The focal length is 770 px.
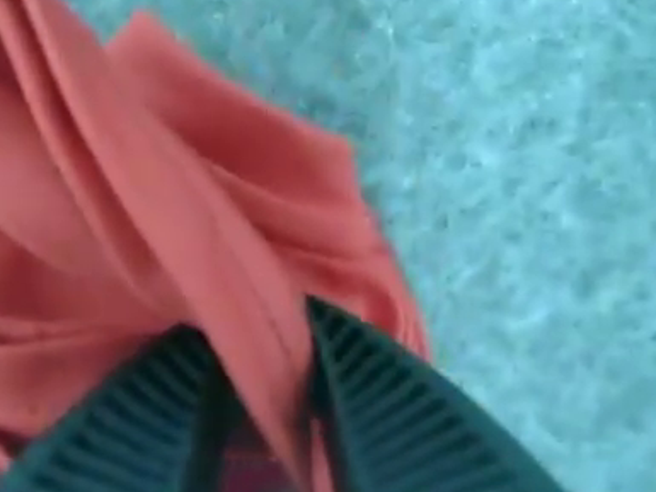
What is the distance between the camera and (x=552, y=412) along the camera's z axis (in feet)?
0.605

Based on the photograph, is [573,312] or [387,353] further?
[573,312]

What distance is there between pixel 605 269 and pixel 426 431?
98 millimetres

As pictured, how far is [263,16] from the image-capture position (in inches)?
6.86

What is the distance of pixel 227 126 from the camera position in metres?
0.156

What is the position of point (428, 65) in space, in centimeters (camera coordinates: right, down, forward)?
(2.3, -4.2, 17.6)

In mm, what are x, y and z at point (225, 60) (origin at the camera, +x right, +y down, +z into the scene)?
(-24, -43, 175)

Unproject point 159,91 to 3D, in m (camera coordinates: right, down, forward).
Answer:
(-0.034, -0.031, 0.153)

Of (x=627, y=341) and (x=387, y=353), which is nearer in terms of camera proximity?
(x=387, y=353)

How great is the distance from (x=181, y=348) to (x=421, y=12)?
101 millimetres

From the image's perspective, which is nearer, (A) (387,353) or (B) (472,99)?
(A) (387,353)

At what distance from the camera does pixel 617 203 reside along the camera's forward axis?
0.180m

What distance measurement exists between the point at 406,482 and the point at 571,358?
0.104 m

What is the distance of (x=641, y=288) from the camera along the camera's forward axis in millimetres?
182

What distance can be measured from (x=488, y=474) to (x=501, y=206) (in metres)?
0.098

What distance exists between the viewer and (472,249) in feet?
0.592

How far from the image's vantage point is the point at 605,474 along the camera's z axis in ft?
0.611

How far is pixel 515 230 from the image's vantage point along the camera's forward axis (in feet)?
0.591

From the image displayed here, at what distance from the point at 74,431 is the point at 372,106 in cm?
10.6

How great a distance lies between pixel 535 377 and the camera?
184 mm

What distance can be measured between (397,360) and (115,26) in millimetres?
107
